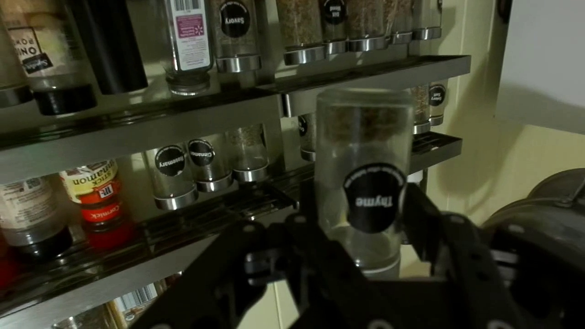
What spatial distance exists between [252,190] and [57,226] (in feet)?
0.781

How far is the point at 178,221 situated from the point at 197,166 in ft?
0.254

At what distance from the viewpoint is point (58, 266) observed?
0.353 m

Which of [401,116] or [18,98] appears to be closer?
[401,116]

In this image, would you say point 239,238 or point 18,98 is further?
point 18,98

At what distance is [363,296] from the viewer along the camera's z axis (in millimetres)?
78

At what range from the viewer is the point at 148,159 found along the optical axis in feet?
1.276

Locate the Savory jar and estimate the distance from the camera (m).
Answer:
[235, 43], 0.368 m

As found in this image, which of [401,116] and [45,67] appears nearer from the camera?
[401,116]

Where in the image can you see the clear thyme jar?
(365, 136)

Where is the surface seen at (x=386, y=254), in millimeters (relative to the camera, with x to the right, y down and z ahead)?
(41, 40, 149)

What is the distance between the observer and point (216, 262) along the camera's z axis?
3.91 inches

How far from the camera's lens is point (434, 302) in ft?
0.285

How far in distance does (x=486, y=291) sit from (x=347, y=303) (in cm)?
3.4

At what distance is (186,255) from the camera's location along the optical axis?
1.241 feet

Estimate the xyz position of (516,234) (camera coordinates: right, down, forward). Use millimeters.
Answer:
(76, 23, 114)

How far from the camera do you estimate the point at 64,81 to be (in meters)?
0.283

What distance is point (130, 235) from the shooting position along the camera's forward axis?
0.395 m

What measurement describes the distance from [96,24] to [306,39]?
0.231 metres
